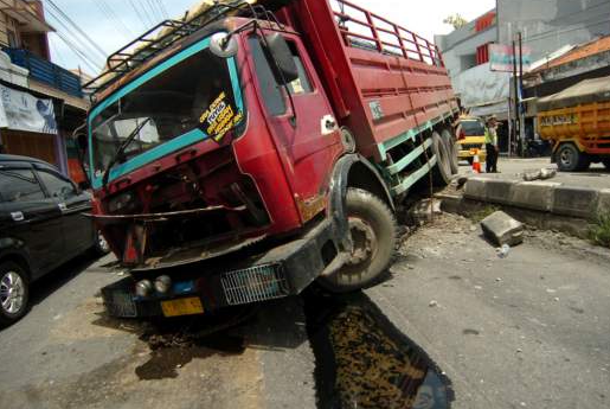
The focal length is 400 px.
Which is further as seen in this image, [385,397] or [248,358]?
[248,358]

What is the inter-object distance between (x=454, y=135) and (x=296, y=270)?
772 centimetres

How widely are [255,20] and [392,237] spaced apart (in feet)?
7.10

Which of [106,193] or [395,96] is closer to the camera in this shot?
[106,193]

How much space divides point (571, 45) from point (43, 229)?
28.7 metres

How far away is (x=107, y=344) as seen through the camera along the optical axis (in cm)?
335

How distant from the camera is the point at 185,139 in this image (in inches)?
113

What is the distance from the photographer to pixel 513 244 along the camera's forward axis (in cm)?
469

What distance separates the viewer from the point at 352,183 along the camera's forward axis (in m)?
3.86

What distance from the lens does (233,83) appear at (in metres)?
2.79

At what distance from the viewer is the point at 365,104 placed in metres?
3.87

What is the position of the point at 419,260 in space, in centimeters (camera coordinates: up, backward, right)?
(-63, -455, 131)

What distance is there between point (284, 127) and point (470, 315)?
2021mm

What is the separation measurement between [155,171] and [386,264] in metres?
2.14

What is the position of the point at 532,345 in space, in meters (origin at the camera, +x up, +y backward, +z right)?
(-0.91, -2.58, 1.48)

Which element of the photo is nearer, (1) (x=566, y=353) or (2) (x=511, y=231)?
(1) (x=566, y=353)

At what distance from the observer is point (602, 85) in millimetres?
9477

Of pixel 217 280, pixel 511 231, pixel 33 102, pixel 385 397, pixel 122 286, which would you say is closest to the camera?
pixel 385 397

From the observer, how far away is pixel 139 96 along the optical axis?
3260mm

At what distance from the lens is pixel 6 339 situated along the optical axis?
3.72 metres

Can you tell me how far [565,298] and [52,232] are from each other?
5449 millimetres

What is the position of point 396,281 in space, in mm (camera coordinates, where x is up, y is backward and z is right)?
(-758, -3950, 903)

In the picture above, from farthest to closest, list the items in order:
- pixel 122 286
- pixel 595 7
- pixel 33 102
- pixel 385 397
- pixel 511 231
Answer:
pixel 595 7, pixel 33 102, pixel 511 231, pixel 122 286, pixel 385 397
